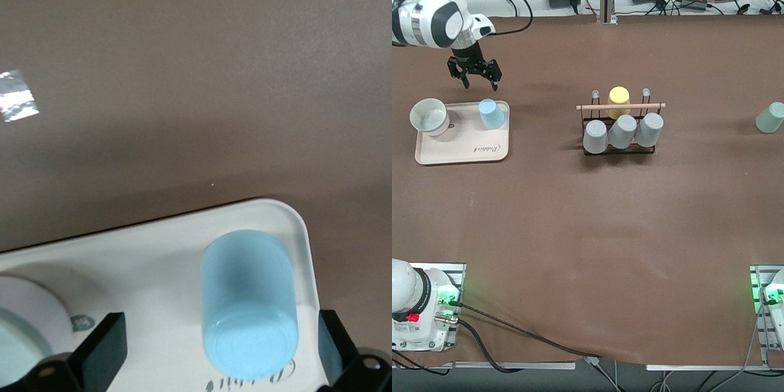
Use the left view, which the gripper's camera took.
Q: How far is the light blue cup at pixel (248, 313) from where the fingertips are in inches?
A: 0.9 in
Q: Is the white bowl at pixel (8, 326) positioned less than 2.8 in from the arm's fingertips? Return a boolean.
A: False
